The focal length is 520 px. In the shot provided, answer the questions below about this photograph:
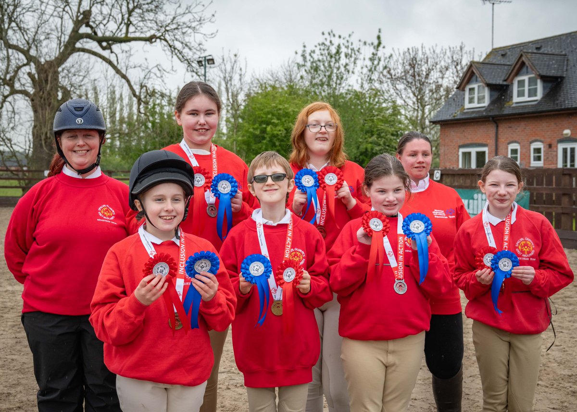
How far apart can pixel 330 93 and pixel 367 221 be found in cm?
1645

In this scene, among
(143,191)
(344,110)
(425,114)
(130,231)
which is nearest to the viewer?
(143,191)

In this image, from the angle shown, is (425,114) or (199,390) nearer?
(199,390)

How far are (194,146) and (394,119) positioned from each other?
25190 mm

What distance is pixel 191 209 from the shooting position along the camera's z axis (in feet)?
10.9

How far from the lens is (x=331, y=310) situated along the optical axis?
3.32 meters

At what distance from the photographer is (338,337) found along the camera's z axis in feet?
10.7

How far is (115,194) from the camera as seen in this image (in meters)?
3.14

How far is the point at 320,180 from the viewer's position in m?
3.37

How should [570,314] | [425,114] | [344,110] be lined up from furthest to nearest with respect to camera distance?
1. [425,114]
2. [344,110]
3. [570,314]

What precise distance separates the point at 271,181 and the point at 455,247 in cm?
134

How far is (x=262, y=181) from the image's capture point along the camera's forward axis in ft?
10.1

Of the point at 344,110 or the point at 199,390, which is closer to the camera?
the point at 199,390

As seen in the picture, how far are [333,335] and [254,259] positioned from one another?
889 millimetres

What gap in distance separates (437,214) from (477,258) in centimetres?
48

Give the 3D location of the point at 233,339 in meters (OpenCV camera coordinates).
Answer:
(-0.33, 0.80, 3.11)

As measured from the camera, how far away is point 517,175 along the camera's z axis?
337cm

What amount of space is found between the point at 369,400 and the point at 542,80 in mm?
24270

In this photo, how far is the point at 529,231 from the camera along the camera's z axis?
3301 millimetres

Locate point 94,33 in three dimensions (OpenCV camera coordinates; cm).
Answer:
(-785, -694, 2083)

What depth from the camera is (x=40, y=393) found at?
2957mm

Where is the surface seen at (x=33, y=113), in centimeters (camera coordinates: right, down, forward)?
(-988, -358, 2003)
